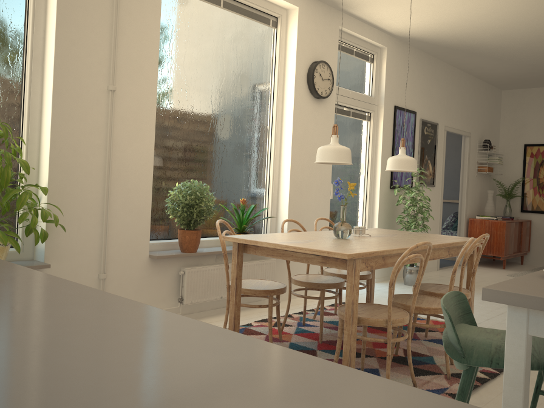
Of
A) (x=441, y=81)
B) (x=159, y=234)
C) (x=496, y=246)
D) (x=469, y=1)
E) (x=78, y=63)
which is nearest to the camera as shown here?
(x=78, y=63)

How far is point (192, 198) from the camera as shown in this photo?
3.97 meters

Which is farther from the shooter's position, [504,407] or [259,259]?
[259,259]

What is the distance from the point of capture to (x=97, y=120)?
3510mm

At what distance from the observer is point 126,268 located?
375 centimetres

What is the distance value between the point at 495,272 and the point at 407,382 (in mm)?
5277

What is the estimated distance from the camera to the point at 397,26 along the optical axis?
5901 mm

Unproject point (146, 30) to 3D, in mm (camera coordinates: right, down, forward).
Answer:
(-885, -1217, 3744)

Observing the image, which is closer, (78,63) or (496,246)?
(78,63)

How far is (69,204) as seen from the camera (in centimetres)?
340

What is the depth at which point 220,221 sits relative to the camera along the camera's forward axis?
11.7ft

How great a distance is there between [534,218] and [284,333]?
256 inches

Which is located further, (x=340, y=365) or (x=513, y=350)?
(x=513, y=350)

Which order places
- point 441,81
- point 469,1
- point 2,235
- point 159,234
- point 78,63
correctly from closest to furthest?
1. point 2,235
2. point 78,63
3. point 159,234
4. point 469,1
5. point 441,81

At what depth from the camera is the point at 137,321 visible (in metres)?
0.53

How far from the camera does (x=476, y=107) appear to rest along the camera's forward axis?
8.35 m

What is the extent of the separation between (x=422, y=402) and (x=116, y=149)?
138 inches

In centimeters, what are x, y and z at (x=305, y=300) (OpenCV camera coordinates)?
(25, 73, 408)

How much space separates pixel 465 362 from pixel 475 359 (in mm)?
27

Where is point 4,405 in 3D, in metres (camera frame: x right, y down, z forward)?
(-0.16, 0.12, 0.32)

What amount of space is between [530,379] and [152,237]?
107 inches

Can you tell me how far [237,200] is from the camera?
4.78 m

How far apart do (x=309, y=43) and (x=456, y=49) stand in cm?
256
